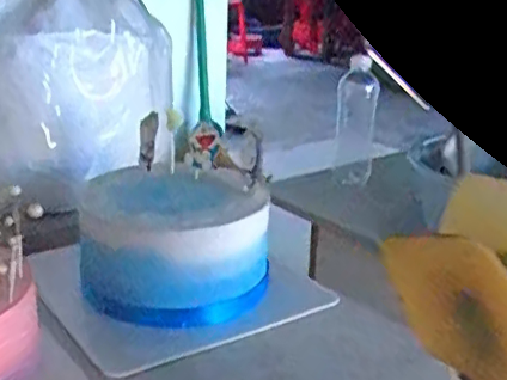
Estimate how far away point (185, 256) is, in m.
0.676
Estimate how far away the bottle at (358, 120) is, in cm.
115.9
